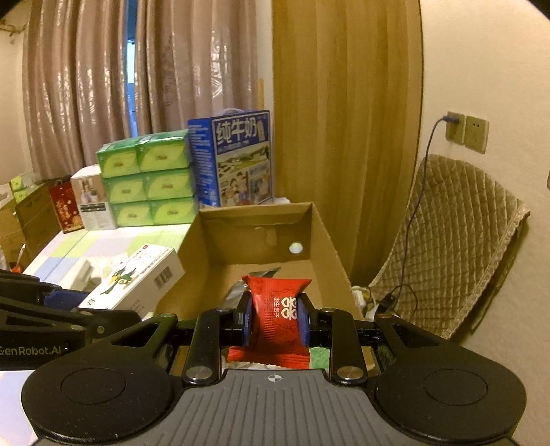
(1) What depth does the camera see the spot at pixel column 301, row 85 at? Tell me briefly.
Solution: It's roughly 641 mm from the lens.
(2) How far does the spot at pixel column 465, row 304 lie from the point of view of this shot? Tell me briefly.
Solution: Roughly 481 mm from the viewpoint.
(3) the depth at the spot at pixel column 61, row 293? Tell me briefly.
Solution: Close to 136 mm.
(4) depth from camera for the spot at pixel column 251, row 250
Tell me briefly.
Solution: The spot at pixel column 251, row 250 sits about 504 mm away.
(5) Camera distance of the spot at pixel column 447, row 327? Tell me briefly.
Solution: That's 531 mm.
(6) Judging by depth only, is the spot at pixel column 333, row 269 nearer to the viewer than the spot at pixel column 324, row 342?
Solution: No
